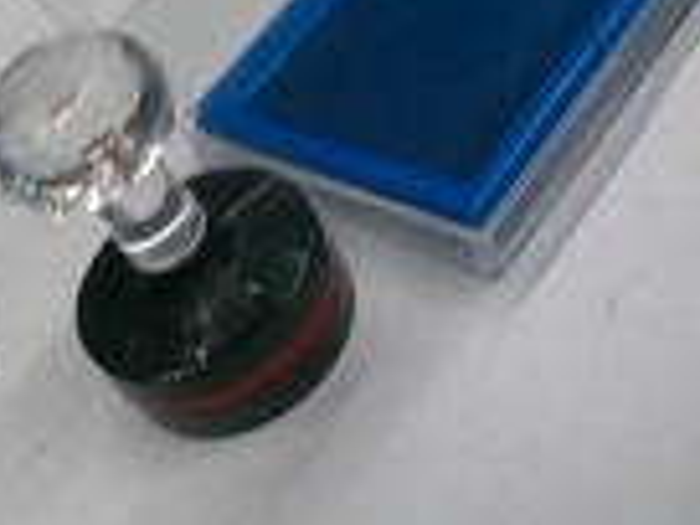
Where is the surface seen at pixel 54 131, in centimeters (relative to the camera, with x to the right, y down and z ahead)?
(-4.8, -2.1, 17.8)

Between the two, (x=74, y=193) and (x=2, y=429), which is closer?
(x=74, y=193)

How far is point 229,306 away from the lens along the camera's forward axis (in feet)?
0.678

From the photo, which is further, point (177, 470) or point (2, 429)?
point (2, 429)

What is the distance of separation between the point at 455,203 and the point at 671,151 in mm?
45

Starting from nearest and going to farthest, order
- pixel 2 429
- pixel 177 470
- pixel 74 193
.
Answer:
pixel 74 193, pixel 177 470, pixel 2 429

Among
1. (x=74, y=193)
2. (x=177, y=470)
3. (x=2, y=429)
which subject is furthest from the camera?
(x=2, y=429)

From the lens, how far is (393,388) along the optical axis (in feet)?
0.691

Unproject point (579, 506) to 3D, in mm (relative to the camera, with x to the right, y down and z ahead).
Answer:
(37, 40, 183)

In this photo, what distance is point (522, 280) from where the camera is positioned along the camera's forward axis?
215 millimetres

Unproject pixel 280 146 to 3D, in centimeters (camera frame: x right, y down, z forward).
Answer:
(-1.5, -2.5, 24.0)

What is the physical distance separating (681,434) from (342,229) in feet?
0.285

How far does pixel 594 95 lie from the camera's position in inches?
8.73

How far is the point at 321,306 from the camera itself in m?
0.212

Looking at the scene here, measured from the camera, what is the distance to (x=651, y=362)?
0.194m

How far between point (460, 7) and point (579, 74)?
3.9cm

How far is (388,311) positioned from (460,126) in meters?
0.040

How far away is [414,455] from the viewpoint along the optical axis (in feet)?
0.658

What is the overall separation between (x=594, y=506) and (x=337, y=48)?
12.3cm

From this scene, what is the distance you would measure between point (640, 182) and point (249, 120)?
8.7 cm

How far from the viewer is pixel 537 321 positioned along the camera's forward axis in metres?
0.208

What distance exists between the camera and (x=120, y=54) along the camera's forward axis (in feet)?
0.600
